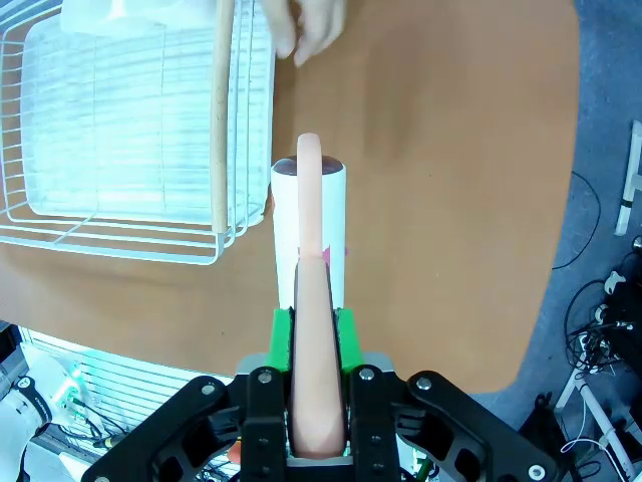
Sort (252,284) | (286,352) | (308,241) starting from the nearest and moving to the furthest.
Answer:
(286,352)
(308,241)
(252,284)

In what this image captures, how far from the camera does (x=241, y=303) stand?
484mm

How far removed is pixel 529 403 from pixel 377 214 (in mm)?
1581

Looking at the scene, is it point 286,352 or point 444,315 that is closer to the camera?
point 286,352

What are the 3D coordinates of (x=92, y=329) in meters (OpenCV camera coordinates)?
(-0.403, 0.144, 0.543)

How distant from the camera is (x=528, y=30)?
0.323 m

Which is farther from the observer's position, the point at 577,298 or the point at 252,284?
the point at 577,298

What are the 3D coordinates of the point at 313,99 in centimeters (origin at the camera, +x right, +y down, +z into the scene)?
(-1.0, -16.5, 38.5)

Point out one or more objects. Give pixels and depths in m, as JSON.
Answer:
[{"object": "lint roller", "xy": [310, 235], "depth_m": 0.172}]

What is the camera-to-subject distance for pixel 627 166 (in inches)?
41.03

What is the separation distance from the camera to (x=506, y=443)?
0.077m

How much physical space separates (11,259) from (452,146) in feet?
2.537

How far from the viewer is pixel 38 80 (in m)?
0.401

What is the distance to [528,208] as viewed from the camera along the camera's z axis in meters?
0.397

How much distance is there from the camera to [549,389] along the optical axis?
4.610 ft

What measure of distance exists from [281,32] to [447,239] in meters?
0.299

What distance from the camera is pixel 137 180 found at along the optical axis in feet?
1.447

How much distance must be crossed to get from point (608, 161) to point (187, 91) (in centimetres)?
141.6
